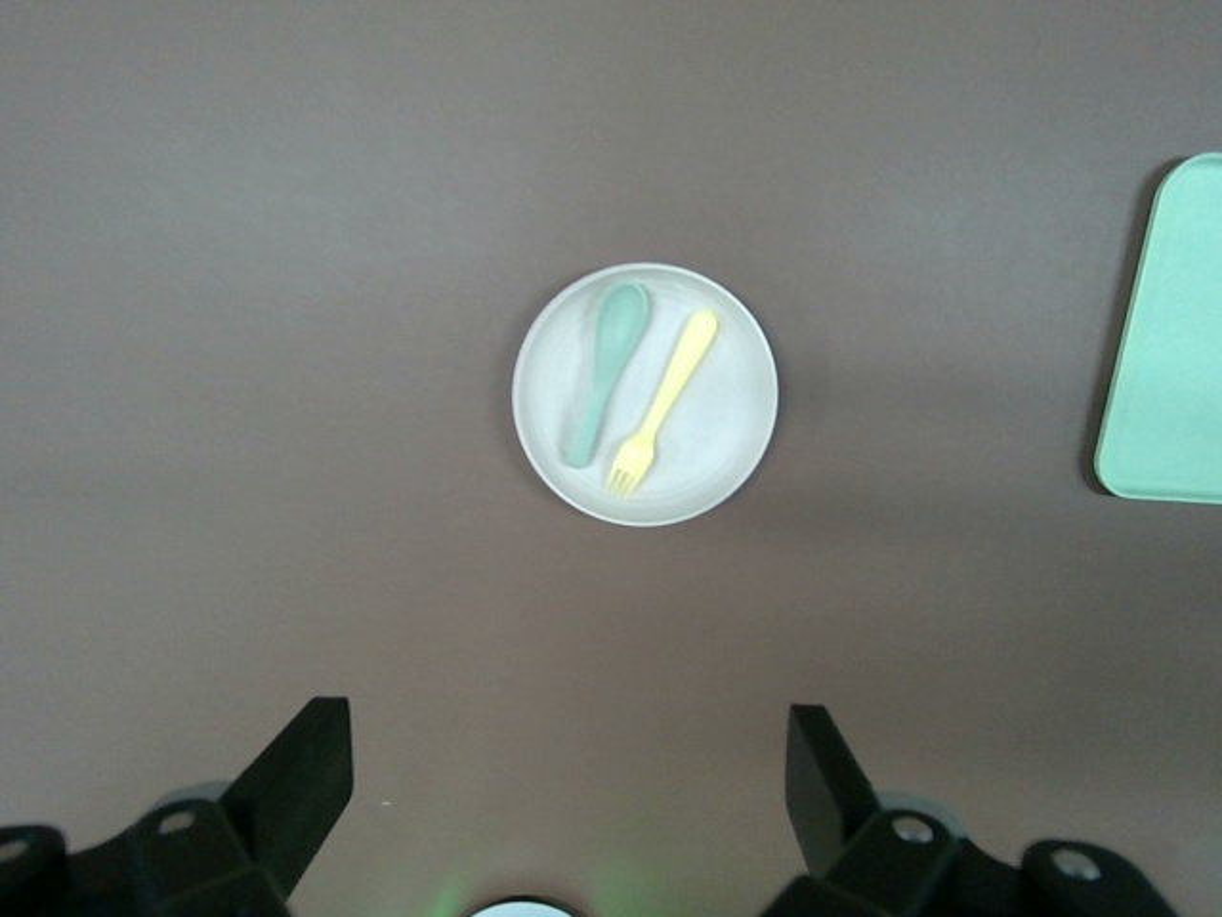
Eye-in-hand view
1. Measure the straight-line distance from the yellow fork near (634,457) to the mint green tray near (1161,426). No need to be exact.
approximately 43 cm
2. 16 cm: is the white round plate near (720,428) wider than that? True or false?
true
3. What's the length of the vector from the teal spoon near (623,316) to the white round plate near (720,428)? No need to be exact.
approximately 12 cm
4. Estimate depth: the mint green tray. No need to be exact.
approximately 59 cm
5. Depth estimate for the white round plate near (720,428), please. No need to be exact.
approximately 59 cm
